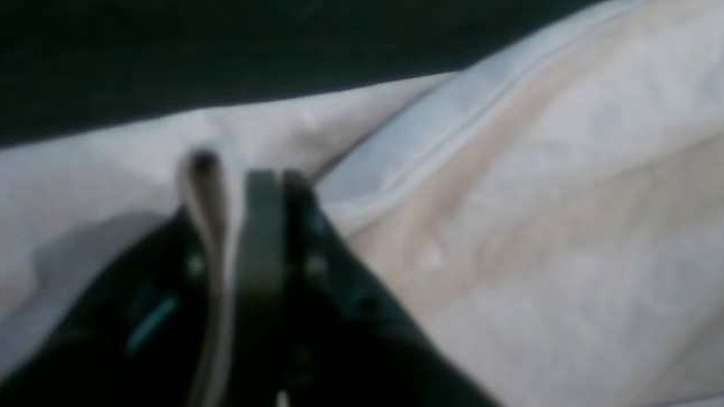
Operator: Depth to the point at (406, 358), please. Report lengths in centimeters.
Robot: around 7.4 cm
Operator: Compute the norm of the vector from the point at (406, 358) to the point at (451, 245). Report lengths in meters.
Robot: around 0.095 m
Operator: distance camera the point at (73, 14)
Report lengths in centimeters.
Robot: around 13.1 cm
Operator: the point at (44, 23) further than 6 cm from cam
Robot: yes
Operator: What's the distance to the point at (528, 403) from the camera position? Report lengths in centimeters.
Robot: around 18.1 cm
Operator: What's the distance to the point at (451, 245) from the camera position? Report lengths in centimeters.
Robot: around 16.7 cm
